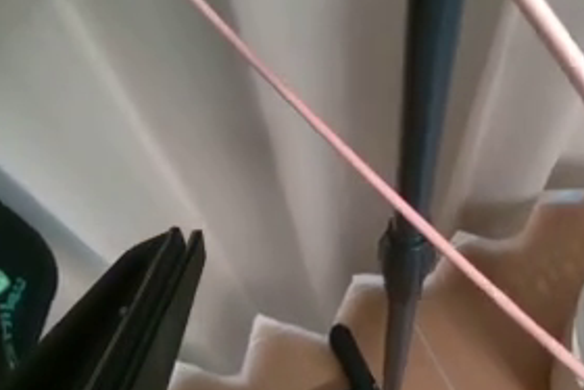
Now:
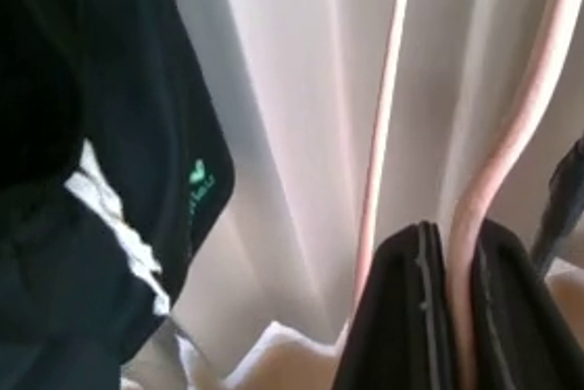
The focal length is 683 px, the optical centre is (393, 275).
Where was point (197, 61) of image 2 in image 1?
out of view
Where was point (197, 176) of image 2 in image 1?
out of view
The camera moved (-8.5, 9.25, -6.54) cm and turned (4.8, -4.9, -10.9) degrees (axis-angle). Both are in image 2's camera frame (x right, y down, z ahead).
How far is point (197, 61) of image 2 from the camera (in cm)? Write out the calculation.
Same point in image 1: out of view, so can't triangulate
Estimated depth: about 56.4 cm
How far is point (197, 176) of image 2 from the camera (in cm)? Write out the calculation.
Same point in image 1: out of view, so can't triangulate
Estimated depth: about 62.3 cm
